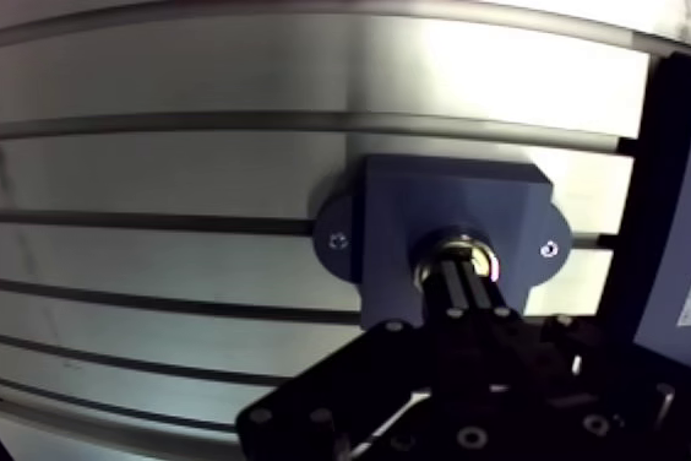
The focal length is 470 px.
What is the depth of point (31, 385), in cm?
27.6
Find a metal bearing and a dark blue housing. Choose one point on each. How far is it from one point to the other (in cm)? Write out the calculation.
Metal bearing: at (457, 239), depth ≈ 18.2 cm
Dark blue housing: at (451, 196), depth ≈ 18.0 cm
Offset in the image plane ≈ 1.7 cm
Depth offset = 18.2 - 18.0 = 0.2 cm
Total distance = √(offset in the image plane² + depth offset²) = √(1.7² + 0.2²) = 1.7 cm
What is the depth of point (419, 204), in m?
0.182
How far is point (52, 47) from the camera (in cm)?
17.0
